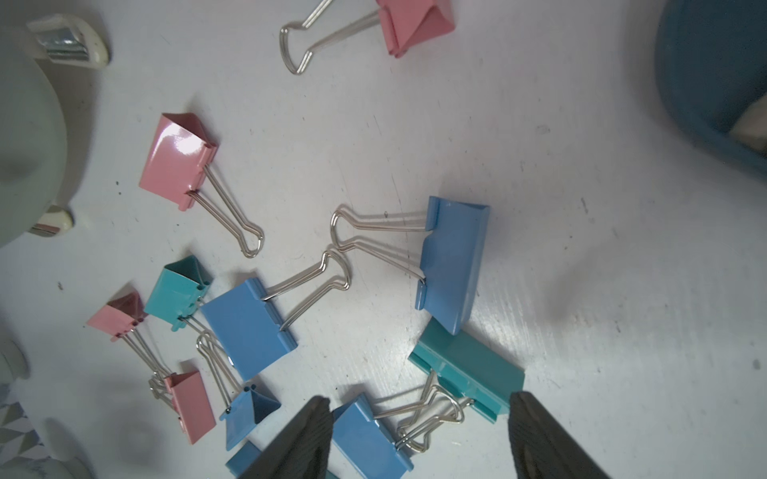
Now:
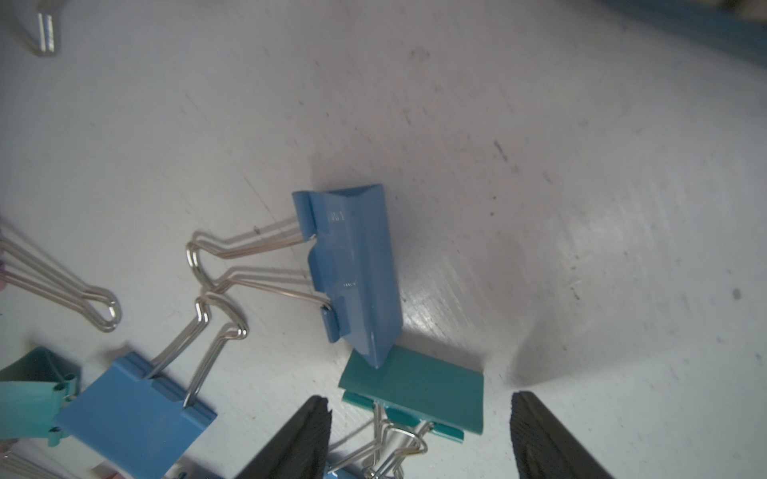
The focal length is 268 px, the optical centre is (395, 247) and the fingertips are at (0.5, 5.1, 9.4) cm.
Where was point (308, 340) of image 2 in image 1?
[393, 305]
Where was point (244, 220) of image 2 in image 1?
[380, 205]
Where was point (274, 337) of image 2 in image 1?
[367, 296]
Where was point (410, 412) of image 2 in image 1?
[459, 383]
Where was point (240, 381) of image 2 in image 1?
[327, 323]
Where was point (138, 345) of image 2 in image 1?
[262, 274]
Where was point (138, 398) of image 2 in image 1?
[252, 313]
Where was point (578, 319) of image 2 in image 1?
[615, 348]
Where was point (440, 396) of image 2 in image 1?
[489, 374]
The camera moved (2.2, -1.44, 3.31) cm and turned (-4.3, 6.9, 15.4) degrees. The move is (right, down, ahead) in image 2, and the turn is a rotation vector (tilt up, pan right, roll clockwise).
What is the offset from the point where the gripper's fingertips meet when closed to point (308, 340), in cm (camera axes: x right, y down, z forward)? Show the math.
Match in image 1: (393, 305)
Lens distortion: small
Corrected for the turn = (393, 305) rotated by (4.3, -6.9, -15.4) degrees = (374, 287)
Shift in x = 374 - 308 = 66 px
Pixels from centre = 374 - 395 = -21 px
Depth = (focal length * move right - pixels from centre * move ahead) / shift = (268 * 2.2 - (-21) * 3.31) / 66 = (589.6 - (-69.51)) / 66 = 659.11 / 66 = 10.0 cm
Right of the camera: about -3.2 cm
Down from the camera: about 3.2 cm
Offset = (right, down, depth) - fingertips = (-3.2, 3.2, 10.0) - (0.5, 5.1, 9.4) = (-3.7, -1.9, 0.6) cm
Would closing now pinch that exact spot? maybe
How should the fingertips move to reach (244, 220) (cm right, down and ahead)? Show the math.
Match in image 1: (380, 205)
Lens distortion: small
Corrected for the turn = (380, 205) rotated by (4.3, -6.9, -15.4) degrees = (333, 194)
Shift in x = 333 - 244 = 89 px
Pixels from centre = 333 - 395 = -62 px
Depth = (focal length * move right - pixels from centre * move ahead) / shift = (268 * 2.2 - (-62) * 3.31) / 89 = (589.6 - (-205.22)) / 89 = 794.82 / 89 = 8.9 cm
Right of the camera = (x - centre x) * depth / focal length = (244 - 395) * 8.9 / 268 = -5.0 cm
Down from the camera = (y - centre y) * depth / focal length = (220 - 247) * 8.9 / 268 = -0.9 cm
Offset = (right, down, depth) - fingertips = (-5.0, -0.9, 8.9) - (0.5, 5.1, 9.4) = (-5.5, -6.0, -0.5) cm
Would closing now pinch that exact spot? no
